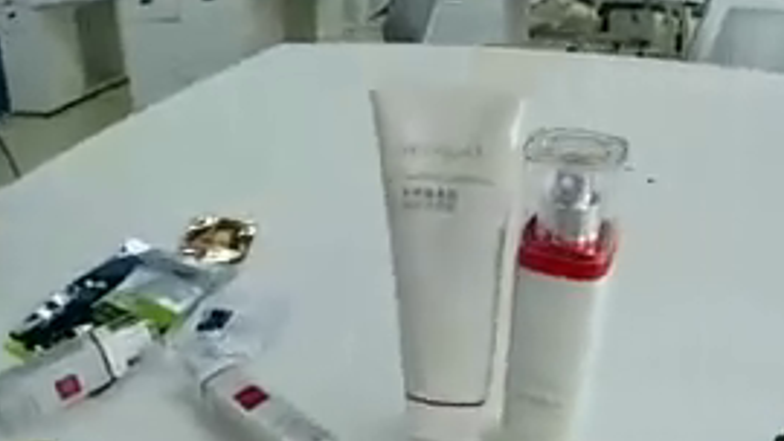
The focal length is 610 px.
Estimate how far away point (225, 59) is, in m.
2.783
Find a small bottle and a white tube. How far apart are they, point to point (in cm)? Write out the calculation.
Small bottle: pixel (573, 239), depth ≈ 23.0 cm
White tube: pixel (448, 137), depth ≈ 23.6 cm
Offset across the image ≈ 6.2 cm
Depth offset = 23.6 - 23.0 = 0.6 cm
Straight-line distance = √(offset across the image² + depth offset²) = √(6.2² + 0.6²) = 6.2 cm
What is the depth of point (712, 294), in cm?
40.5
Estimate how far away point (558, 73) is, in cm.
97.2
